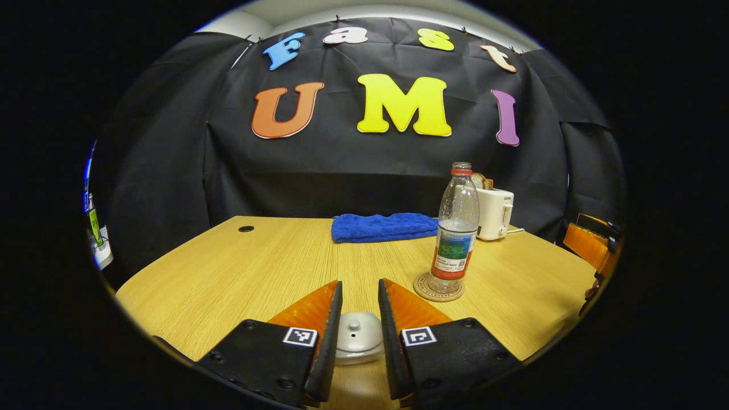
Q: Work out how far point (301, 312) is from the camera's viewpoint. A rough figure will do.
A: 3 inches
Q: Point to a round coaster, then give the depth in inches. (Use unknown if it's out of view.)
A: (422, 288), 10 inches
Q: Please tell me whether point (404, 246) or the folded blue towel is farther from the camera. (Use unknown if it's out of view.)
A: the folded blue towel
Q: camera distance: point (217, 257) less than point (405, 199)? True or false?
A: true
Q: Give a pixel on a wooden table, and its distance along the optical axis in inches. (Use unknown if it's out of view.)
A: (239, 273), 10 inches
